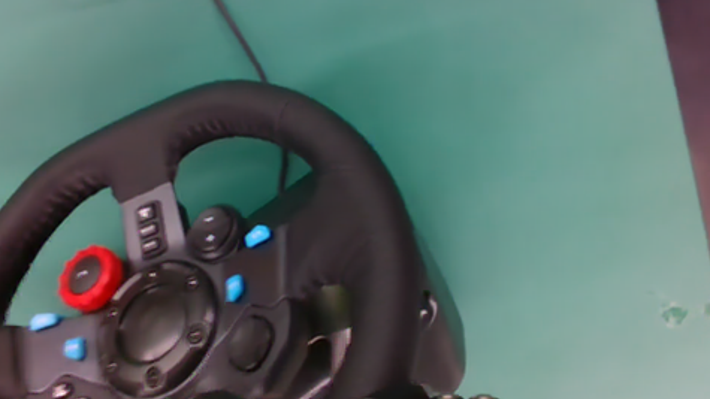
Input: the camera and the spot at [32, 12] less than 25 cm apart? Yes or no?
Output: No.
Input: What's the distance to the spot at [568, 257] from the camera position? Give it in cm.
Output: 50.9
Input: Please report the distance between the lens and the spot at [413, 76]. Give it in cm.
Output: 47.8
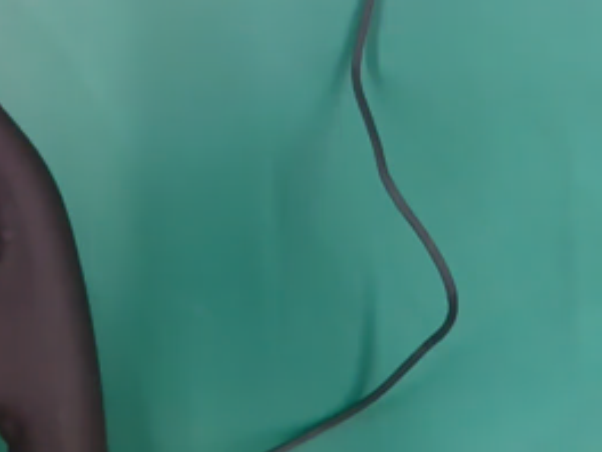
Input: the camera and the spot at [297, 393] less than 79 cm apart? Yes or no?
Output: Yes.
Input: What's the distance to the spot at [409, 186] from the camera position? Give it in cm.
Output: 45.0
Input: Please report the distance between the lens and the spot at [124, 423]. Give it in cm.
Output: 46.0
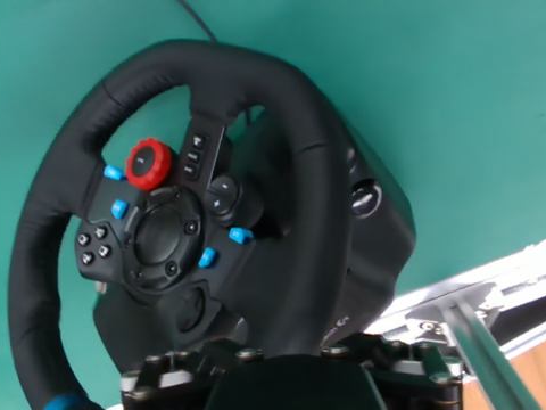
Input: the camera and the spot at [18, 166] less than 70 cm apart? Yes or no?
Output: Yes.
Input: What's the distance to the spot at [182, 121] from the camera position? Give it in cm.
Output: 48.2
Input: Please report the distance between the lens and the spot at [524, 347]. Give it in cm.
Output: 56.2
